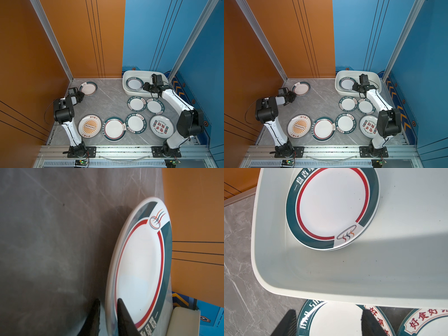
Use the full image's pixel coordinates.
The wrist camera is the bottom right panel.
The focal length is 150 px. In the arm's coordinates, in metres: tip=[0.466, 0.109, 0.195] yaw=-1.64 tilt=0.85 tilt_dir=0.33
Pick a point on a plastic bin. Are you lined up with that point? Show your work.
Plastic bin: at (269, 265)
Going straight down, the gripper lands at: (357, 300)
Offset right in the picture: about -0.167 m
Offset up in the picture: about 0.048 m
Picture right, in the arm's axes = (cos(yaw), sin(yaw)) = (cos(-1.64), sin(-1.64)) = (-0.069, -0.998)
Picture up, in the arm's axes = (-sin(yaw), cos(yaw)) = (0.998, -0.069)
Move = offset right * picture right + offset up * picture up = -0.167 * (-0.069, -0.998) + 0.048 * (0.998, -0.069) = (0.059, 0.163) m
Goal = tip + move = (0.466, 0.109) + (0.059, 0.163) = (0.525, 0.272) m
Distance to move = sqrt(0.059^2 + 0.163^2) = 0.173 m
Lined up (within 0.02 m)? 0.173 >= 0.02, so no
